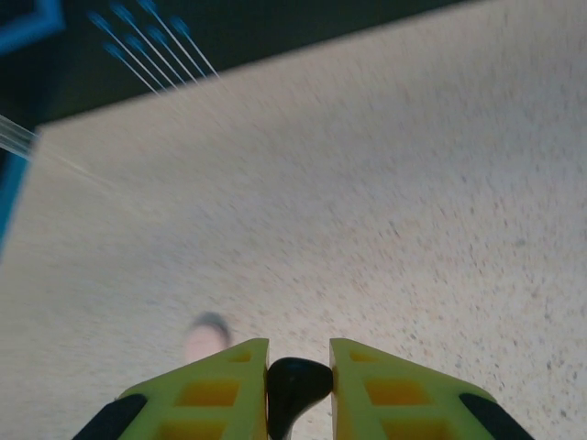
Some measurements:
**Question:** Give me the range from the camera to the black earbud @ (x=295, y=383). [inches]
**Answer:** Around 3.5 inches.

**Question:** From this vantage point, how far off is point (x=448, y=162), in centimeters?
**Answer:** It's roughly 34.7 centimeters from the lens.

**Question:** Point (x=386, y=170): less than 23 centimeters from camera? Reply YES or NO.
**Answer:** NO

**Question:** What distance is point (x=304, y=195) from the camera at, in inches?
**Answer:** I'd estimate 15.5 inches.

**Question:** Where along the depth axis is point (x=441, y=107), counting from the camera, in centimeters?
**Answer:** Its depth is about 36.9 centimeters.

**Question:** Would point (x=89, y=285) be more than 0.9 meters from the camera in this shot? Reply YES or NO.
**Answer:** NO

